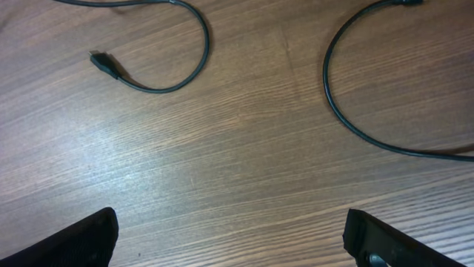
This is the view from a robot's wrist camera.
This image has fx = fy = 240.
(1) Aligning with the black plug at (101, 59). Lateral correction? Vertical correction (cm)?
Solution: left: 17.4; up: 2.9
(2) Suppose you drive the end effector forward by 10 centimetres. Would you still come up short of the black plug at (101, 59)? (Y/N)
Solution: Y
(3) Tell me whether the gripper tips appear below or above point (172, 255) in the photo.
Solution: above
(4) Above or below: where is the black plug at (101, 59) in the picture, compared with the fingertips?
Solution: above
